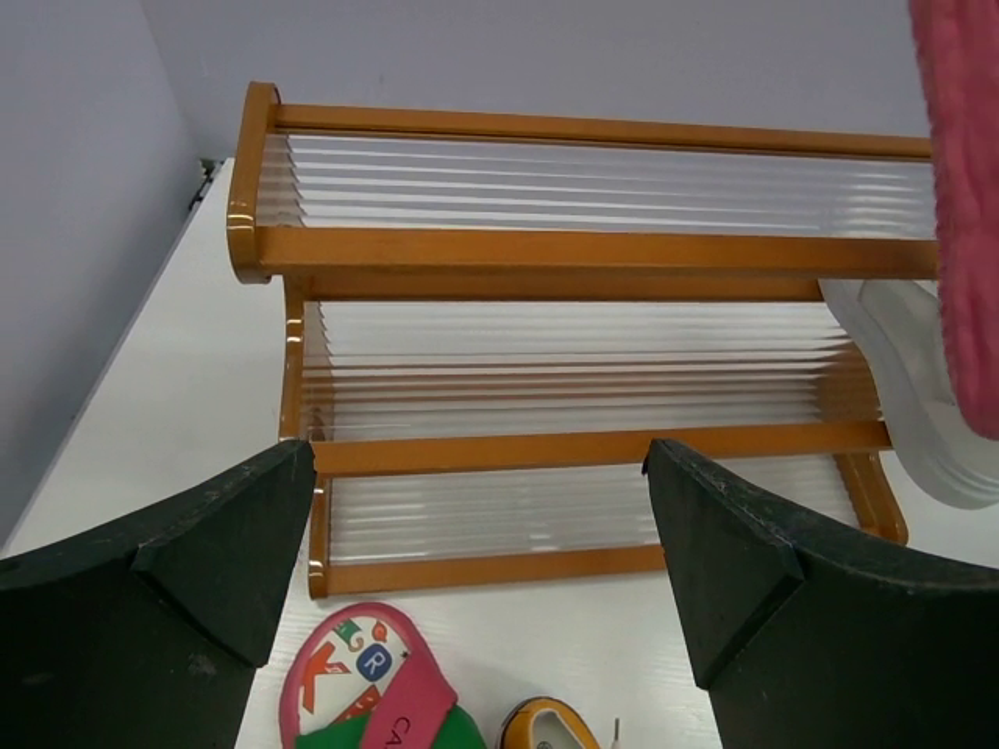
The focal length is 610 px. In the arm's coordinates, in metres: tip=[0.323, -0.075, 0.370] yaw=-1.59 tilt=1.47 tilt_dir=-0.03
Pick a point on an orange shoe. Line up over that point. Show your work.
Orange shoe: at (542, 721)
Where the gripper would land: (429, 656)
Error right in the image ≈ 0.074 m
Error up in the image ≈ -0.038 m
Image right, in the arm's axes = (cos(yaw), sin(yaw)) = (cos(-1.59), sin(-1.59)) = (-0.019, -1.000)
Image up, in the arm's axes = (-sin(yaw), cos(yaw)) = (1.000, -0.019)
Move = error right · image right + error up · image up = 0.074 · (-0.019, -1.000) + (-0.038) · (1.000, -0.019) = (-0.039, -0.073) m
New position = tip + move = (0.323, -0.075) + (-0.039, -0.073) = (0.284, -0.148) m
Length of the move = √((-0.039)² + (-0.073)²) = 0.083 m
Lined up already (within 0.02 m)? 0.083 ≥ 0.02, so no
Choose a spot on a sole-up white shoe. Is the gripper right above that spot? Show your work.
Sole-up white shoe: at (890, 319)
Where the gripper would land: (429, 656)
Error right in the image ≈ 0.284 m
Error up in the image ≈ 0.186 m
Image right, in the arm's axes = (cos(yaw), sin(yaw)) = (cos(-1.59), sin(-1.59)) = (-0.019, -1.000)
Image up, in the arm's axes = (-sin(yaw), cos(yaw)) = (1.000, -0.019)
Move = error right · image right + error up · image up = 0.284 · (-0.019, -1.000) + 0.186 · (1.000, -0.019) = (0.181, -0.288) m
New position = tip + move = (0.323, -0.075) + (0.181, -0.288) = (0.504, -0.363) m
Length of the move = √(0.181² + (-0.288)²) = 0.340 m
Lined up (within 0.02 m)? 0.340 ≥ 0.02, so no
